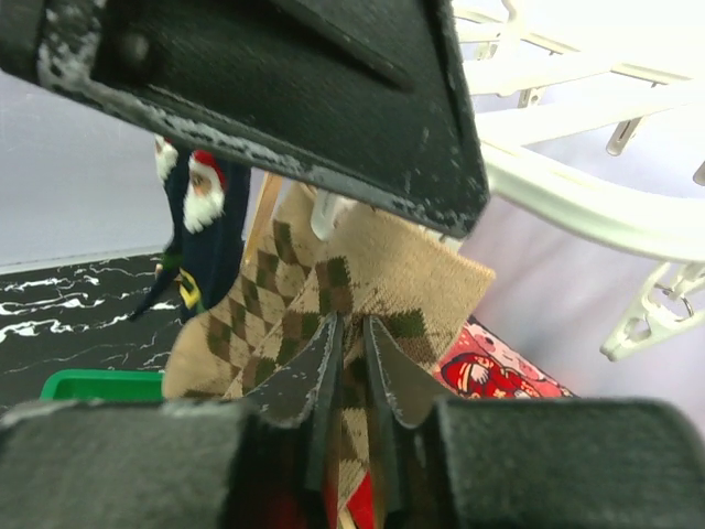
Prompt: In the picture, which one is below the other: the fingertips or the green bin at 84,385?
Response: the green bin at 84,385

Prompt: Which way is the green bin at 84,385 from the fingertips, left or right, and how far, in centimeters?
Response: 27.4 cm left

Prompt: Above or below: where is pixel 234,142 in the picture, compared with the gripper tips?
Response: above

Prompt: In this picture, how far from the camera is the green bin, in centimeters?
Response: 43.2 cm

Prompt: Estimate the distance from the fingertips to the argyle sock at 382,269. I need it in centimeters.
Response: 2.3 cm

